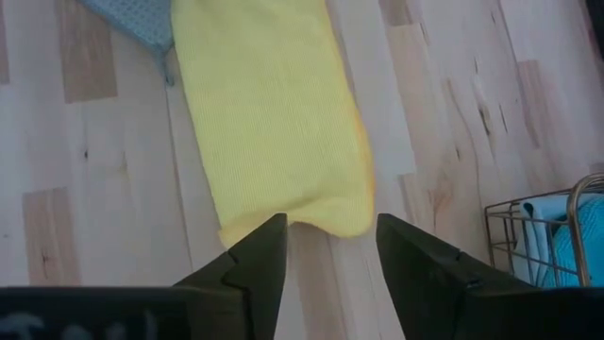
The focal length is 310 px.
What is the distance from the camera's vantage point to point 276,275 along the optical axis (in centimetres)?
8.4

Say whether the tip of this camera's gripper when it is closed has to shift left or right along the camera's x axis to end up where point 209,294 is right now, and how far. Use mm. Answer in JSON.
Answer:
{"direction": "left", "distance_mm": 24}

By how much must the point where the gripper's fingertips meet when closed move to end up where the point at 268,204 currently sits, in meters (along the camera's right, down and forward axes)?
(-0.040, 0.009, 0.153)

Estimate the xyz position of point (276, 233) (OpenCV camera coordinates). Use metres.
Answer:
(-0.008, 0.018, 0.087)

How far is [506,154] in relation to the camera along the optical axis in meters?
0.300

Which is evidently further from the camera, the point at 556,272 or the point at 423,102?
the point at 423,102

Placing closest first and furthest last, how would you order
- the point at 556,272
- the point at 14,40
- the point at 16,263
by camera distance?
1. the point at 556,272
2. the point at 16,263
3. the point at 14,40

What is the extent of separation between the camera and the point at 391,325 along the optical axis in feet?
0.895

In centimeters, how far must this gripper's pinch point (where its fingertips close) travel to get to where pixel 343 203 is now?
14.7

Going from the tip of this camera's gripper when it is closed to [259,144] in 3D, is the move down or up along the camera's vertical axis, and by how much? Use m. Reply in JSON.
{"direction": "up", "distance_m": 0.042}

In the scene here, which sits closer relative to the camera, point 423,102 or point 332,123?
point 332,123

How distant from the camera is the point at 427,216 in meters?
0.287

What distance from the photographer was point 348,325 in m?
0.270

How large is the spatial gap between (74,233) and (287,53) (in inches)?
9.65

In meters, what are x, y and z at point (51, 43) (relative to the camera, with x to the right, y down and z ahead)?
(-0.232, -0.117, 0.278)

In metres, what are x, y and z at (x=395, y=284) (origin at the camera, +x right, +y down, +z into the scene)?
(0.027, 0.033, 0.090)

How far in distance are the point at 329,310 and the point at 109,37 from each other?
32.2cm

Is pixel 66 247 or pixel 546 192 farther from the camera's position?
pixel 546 192

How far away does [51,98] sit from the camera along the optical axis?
272 millimetres

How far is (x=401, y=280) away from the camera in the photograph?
0.086 metres

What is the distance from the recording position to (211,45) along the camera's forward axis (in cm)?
27.7

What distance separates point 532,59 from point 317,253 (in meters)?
0.297

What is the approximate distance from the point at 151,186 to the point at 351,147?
179mm

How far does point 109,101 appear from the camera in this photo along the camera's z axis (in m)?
0.276

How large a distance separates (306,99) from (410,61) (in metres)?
0.117

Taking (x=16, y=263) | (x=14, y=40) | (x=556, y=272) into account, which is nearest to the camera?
(x=556, y=272)

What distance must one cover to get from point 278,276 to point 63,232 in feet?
0.864
